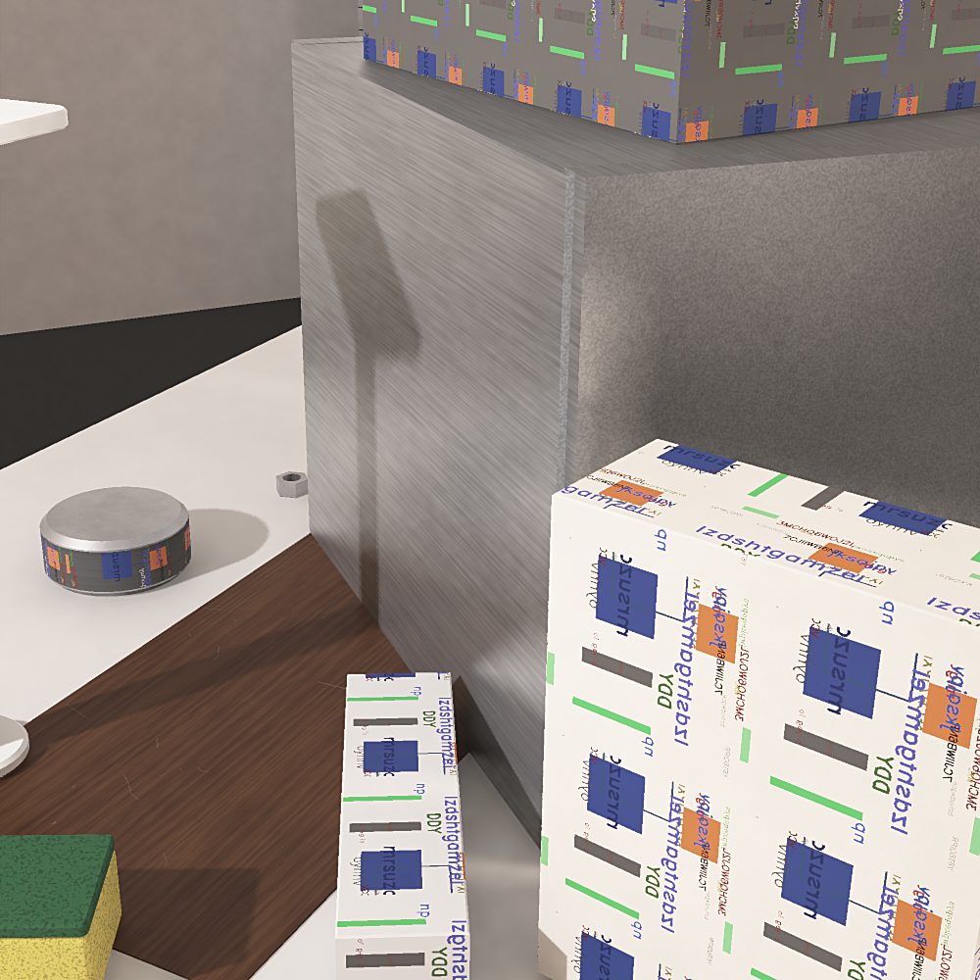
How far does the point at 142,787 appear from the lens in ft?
2.353

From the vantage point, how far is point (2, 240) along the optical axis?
12.199ft

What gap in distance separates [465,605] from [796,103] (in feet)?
0.870

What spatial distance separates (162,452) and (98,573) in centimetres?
22.2

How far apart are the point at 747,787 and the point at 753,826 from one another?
0.014m

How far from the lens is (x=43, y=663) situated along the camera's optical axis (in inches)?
32.31

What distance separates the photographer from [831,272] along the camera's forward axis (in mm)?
605

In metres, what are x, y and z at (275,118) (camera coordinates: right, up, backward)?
(-0.538, 0.934, -3.913)

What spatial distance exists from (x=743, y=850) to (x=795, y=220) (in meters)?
0.234

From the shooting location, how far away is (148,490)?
3.093ft

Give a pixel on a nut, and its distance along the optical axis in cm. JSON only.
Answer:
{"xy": [292, 484], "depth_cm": 101.7}

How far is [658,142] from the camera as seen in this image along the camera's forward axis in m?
0.611

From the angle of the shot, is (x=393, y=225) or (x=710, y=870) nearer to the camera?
(x=710, y=870)

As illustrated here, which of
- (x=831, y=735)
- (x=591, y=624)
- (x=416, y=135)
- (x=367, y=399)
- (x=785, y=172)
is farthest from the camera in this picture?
(x=367, y=399)

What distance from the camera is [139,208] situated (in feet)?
12.598

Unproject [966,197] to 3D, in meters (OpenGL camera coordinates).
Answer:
(0.189, 0.116, -0.617)

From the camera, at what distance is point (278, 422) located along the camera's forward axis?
1145 mm

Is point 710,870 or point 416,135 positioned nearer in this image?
point 710,870
